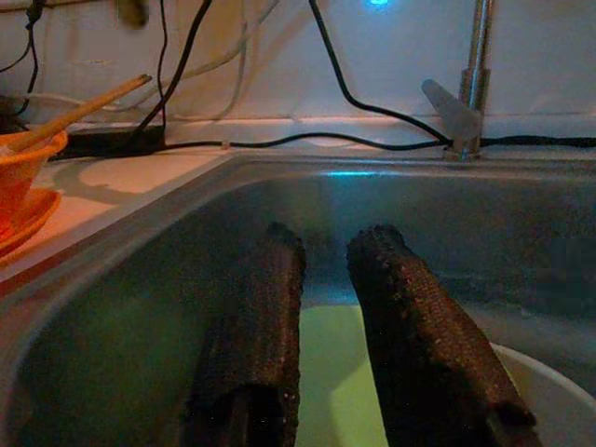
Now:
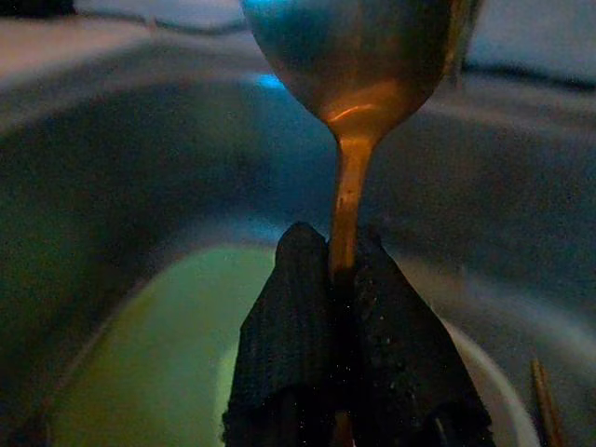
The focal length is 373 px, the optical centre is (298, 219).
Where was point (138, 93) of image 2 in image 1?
[235, 195]
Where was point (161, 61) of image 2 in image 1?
[243, 171]
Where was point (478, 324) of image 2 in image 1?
[551, 359]
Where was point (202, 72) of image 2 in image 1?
[276, 174]
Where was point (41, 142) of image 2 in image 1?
[181, 237]
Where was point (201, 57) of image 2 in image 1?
[271, 163]
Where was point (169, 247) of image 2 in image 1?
hidden
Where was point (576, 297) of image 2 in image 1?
out of view
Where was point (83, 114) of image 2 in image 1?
[203, 214]
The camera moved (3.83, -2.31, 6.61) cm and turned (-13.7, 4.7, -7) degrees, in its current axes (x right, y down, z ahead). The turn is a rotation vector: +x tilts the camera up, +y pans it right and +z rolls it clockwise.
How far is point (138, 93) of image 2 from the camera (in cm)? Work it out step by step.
Same point in image 1: (235, 195)
Lens distortion: small
Without the rotation = (235, 195) rotated by (13.7, -4.7, 7) degrees = (208, 91)
Parallax in x = 208 - 138 = 70 px
Pixels from centre = 208 - 298 = -90 px
Depth = (focal length * move right - pixels from centre * move ahead) / parallax = (373 * 3.83 - (-90) * 6.61) / 70 = (1428.59 - (-594.9)) / 70 = 2023.49 / 70 = 28.9 cm
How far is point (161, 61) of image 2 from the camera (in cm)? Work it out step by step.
Same point in image 1: (243, 171)
Lens distortion: small
Without the rotation = (243, 171) rotated by (13.7, -4.7, 7) degrees = (219, 65)
Parallax in x = 219 - 161 = 58 px
Pixels from centre = 219 - 298 = -79 px
Depth = (focal length * move right - pixels from centre * move ahead) / parallax = (373 * 3.83 - (-79) * 6.61) / 58 = (1428.59 - (-522.19)) / 58 = 1950.78 / 58 = 33.6 cm
